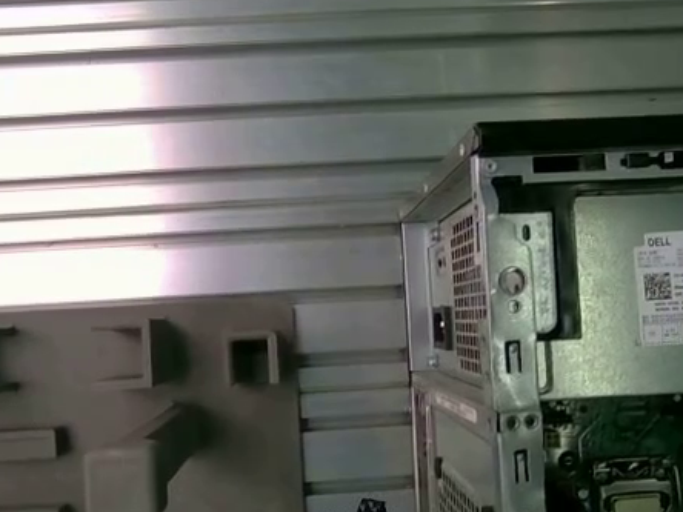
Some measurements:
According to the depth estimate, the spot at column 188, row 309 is 36.8 cm from the camera.
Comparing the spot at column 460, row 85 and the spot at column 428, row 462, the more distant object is the spot at column 460, row 85.
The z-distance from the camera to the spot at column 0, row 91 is 38.0 cm.
